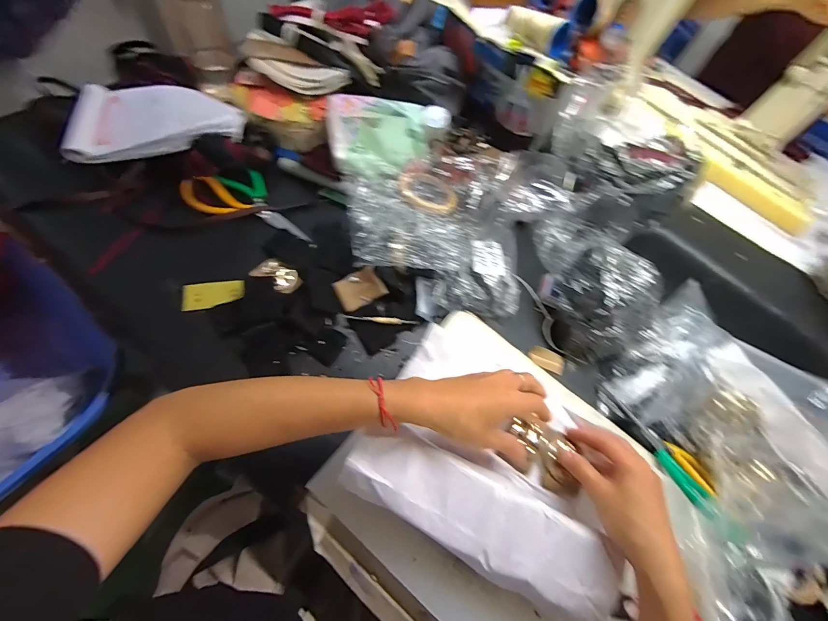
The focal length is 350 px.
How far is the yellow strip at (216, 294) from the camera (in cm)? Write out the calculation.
Endpoints: (181, 298), (244, 292)
Real size: about 8.0 cm
Apparent size = sqrt((244 - 181)^2 + (298 - 292)^2) = 63 px
Depth = focal length * real size / apparent size = 350 * 8.0 / 63 = 44.4 cm
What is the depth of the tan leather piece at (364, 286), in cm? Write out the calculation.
Endpoints: (338, 300), (380, 278)
Real size: about 6.2 cm
Apparent size = sqrt((380 - 338)^2 + (300 - 278)^2) = 47 px
Depth = focal length * real size / apparent size = 350 * 6.2 / 47 = 46.2 cm
